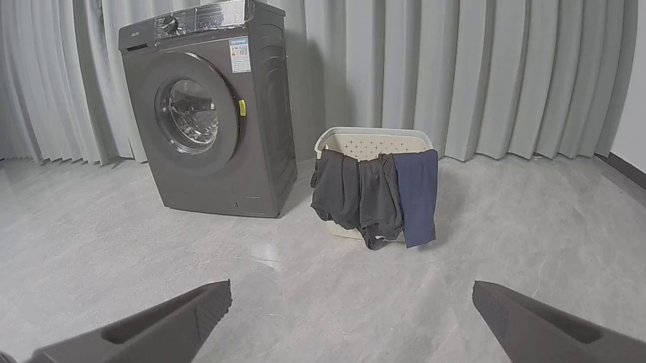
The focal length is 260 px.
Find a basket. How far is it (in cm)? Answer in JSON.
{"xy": [363, 144], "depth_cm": 100.9}
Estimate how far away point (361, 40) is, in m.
1.236
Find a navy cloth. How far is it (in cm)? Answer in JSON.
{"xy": [416, 168], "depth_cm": 71.9}
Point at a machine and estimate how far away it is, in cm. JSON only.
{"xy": [206, 70], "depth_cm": 74.2}
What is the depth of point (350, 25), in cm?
124.1
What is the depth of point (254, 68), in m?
0.779
